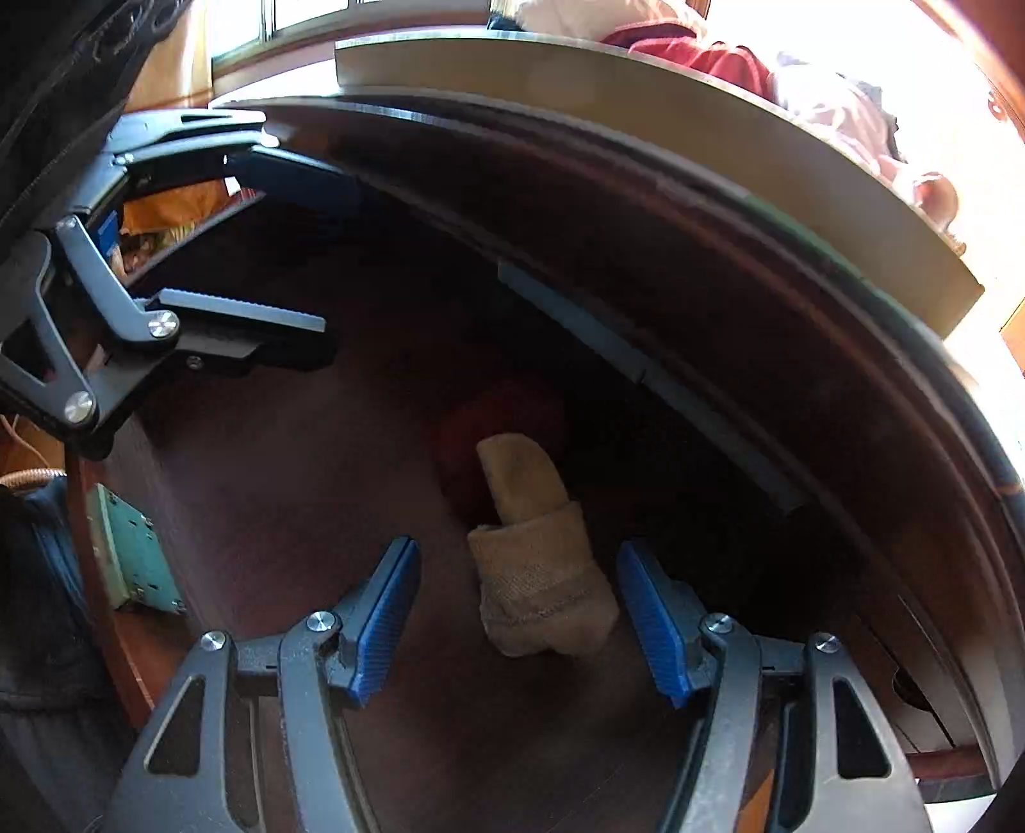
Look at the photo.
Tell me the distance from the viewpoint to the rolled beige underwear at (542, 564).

13.2 centimeters

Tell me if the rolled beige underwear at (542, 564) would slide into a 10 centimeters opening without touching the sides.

Yes

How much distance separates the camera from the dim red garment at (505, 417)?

17.4 centimeters

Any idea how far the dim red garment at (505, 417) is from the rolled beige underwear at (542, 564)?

7.0 centimeters

